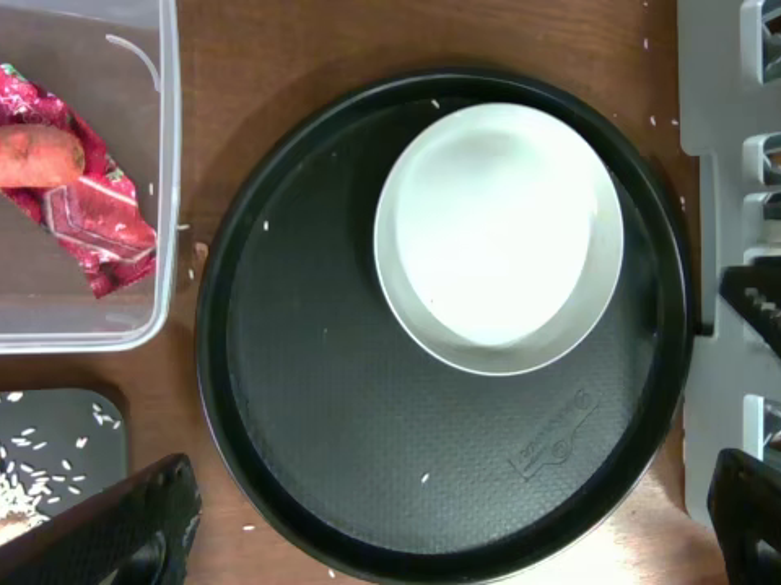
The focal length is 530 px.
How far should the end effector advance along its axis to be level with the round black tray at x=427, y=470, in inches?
~8.4 inches.
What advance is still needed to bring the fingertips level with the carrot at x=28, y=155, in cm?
~19.8 centimetres.
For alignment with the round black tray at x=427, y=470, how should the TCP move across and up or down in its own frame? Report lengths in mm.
22 millimetres left, 208 millimetres down.
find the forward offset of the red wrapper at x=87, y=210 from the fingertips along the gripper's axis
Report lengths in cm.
~21.2 centimetres.
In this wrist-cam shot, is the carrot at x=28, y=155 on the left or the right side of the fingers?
Left.
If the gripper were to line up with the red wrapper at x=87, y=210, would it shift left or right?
Left.
